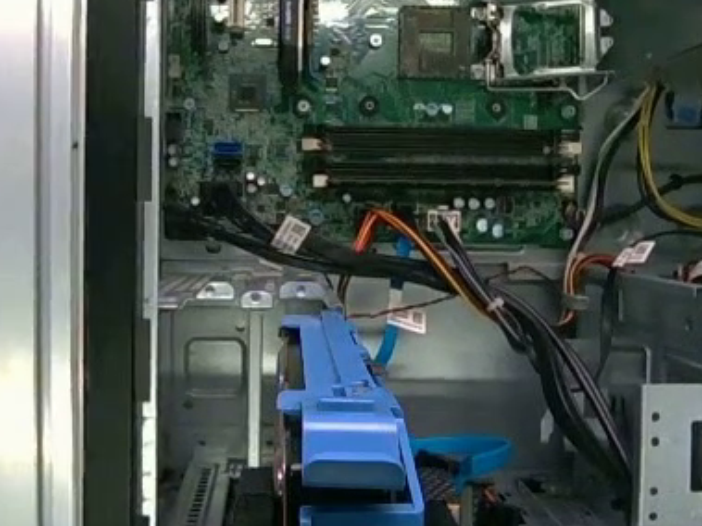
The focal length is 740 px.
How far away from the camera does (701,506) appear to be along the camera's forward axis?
30.9cm

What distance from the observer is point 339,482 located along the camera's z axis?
12.7 centimetres

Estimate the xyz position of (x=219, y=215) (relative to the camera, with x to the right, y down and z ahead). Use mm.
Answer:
(-69, -25, 382)

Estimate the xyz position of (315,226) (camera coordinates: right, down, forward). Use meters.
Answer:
(-0.021, -0.021, 0.428)

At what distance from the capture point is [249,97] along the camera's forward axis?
419 millimetres

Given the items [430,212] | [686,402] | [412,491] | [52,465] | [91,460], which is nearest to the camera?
[412,491]

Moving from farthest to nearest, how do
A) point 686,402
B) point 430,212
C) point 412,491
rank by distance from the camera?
point 430,212 > point 686,402 > point 412,491

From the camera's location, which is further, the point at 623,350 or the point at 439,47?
the point at 439,47

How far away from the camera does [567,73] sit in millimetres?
420

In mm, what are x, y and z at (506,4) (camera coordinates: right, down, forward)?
(89, -149, 423)

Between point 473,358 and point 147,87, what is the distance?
0.276 meters

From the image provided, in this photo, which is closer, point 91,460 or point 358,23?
point 91,460

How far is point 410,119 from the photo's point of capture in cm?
43.2

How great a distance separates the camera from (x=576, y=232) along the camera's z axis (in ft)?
1.449

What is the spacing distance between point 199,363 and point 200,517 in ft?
0.345

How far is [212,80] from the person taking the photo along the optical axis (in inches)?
16.41

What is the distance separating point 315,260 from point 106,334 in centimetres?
12.6

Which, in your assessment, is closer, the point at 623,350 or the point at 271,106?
the point at 623,350

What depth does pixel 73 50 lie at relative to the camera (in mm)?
426

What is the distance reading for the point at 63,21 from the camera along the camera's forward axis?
42.4 cm

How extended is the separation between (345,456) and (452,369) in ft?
1.120

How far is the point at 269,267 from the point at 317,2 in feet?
0.512

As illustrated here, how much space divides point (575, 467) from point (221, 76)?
312mm
